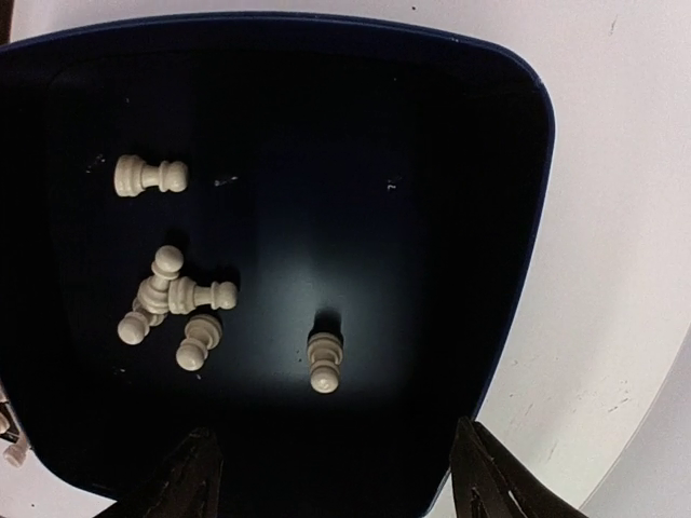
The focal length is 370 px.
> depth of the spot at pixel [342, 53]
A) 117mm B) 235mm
A)
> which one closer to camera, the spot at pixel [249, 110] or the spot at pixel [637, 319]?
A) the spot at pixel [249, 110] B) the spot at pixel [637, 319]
A)
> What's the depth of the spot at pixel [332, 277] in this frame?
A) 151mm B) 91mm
A)
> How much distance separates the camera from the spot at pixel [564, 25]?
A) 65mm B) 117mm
B)
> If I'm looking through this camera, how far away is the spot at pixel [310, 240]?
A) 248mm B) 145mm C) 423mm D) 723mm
B)
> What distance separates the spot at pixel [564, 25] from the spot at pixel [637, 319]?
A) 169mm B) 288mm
A)
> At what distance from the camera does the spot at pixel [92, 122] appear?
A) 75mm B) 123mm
B)
